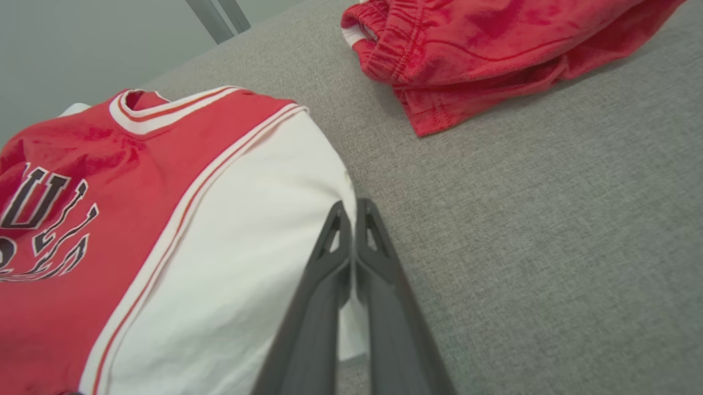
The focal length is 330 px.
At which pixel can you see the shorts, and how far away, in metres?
(502,16), 0.155 metres

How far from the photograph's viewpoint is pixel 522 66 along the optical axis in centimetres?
15.1

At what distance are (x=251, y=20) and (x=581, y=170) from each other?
0.654 meters

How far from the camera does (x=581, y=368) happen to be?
119mm

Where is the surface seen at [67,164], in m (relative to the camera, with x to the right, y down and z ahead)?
(-0.211, -0.024, 0.231)

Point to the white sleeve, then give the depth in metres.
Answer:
[234,244], 0.132 metres

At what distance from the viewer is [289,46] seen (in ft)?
0.919

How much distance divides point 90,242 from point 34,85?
0.645 metres

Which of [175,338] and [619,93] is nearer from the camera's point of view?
[175,338]

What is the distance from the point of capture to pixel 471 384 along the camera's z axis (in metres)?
0.125

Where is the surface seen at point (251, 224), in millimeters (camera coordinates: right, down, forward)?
(-41, 11, 132)

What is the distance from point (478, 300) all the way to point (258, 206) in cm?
9.7

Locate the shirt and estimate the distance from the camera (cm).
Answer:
(47, 224), 23.0 cm

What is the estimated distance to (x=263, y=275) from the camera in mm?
120

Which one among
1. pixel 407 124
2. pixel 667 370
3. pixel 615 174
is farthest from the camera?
pixel 407 124

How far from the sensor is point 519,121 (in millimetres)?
171

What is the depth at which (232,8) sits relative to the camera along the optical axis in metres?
0.599

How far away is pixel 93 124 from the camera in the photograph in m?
0.253

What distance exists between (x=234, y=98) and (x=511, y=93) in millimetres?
156

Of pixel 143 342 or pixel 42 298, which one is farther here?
pixel 42 298
